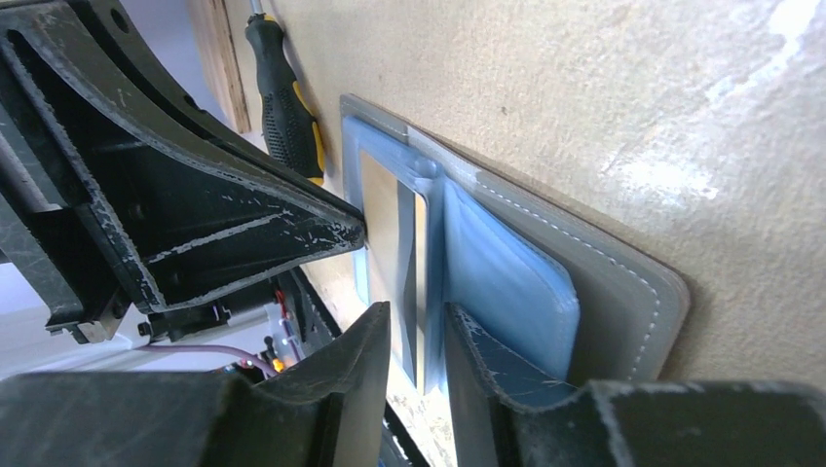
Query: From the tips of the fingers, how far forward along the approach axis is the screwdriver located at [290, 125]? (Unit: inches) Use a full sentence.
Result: The forward offset of the screwdriver located at [290, 125] from the gripper's fingertips along the approach axis is 4.4 in.
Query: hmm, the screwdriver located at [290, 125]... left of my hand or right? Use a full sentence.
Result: From the hand's current position, the screwdriver located at [290, 125] is to the left.
